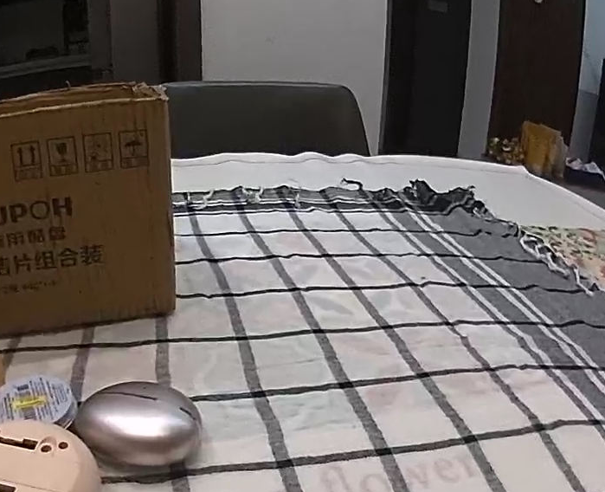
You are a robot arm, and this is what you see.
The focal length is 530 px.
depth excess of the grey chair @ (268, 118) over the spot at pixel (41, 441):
67.9 centimetres
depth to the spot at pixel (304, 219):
56.3 centimetres
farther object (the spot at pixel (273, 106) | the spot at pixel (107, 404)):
the spot at pixel (273, 106)
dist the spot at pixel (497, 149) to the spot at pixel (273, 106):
222.5 centimetres
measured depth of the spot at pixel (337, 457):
25.2 centimetres
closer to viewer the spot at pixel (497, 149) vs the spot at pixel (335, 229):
the spot at pixel (335, 229)
